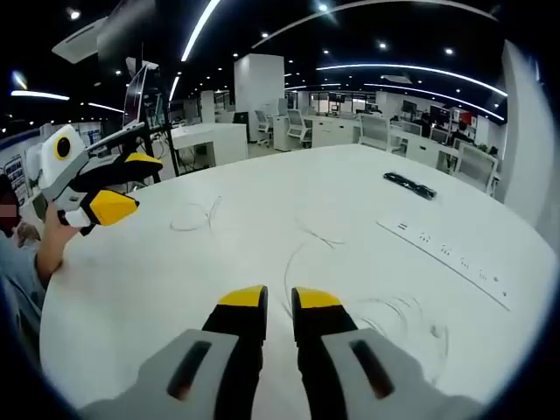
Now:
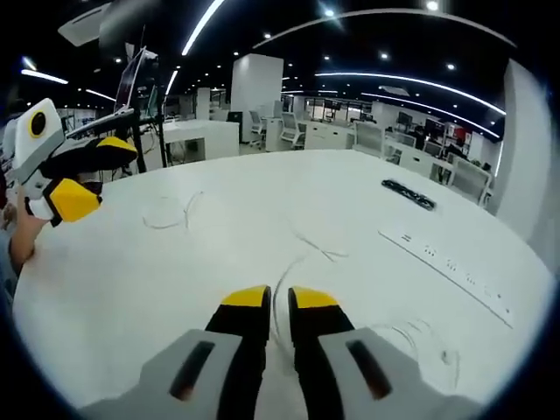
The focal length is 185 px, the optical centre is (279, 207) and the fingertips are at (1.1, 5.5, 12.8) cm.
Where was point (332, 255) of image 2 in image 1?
[331, 245]
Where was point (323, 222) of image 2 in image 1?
[325, 217]
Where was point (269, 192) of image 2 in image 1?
[278, 193]
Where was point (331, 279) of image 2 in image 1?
[329, 264]
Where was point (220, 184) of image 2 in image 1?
[234, 188]
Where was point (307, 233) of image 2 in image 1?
[311, 227]
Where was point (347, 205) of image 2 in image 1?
[348, 200]
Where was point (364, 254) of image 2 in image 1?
[361, 242]
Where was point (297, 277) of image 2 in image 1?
[300, 267]
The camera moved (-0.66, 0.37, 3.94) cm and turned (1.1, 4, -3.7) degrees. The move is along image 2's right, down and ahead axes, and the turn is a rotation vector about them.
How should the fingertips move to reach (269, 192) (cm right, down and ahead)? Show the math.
Same point in image 1: (278, 193)
Lens distortion: small
Corrected for the turn = (278, 193) rotated by (-1.1, -4, 3.7) degrees = (266, 196)
Parallax in y = 196 - 192 = 4 px, too small to triangulate
Depth: about 31.2 cm
Right of the camera: about -1.6 cm
Down from the camera: about -2.7 cm
From the fingertips = (right, down, depth) - fingertips = (-1.6, -2.7, 31.2) - (1.1, 5.5, 12.8) = (-2.7, -8.2, 18.4) cm
Between the fingers? no
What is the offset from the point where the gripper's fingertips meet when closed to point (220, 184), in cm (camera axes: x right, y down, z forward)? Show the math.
Same point in image 1: (234, 188)
Lens distortion: small
Corrected for the turn = (234, 188) rotated by (-1.1, -4, 3.7) degrees = (221, 188)
Parallax in y = 188 - 184 = 4 px, too small to triangulate
Depth: about 33.3 cm
Right of the camera: about -10.9 cm
Down from the camera: about -4.4 cm
From the fingertips = (right, down, depth) - fingertips = (-10.9, -4.4, 33.3) - (1.1, 5.5, 12.8) = (-12.0, -9.9, 20.5) cm
Between the fingers? no
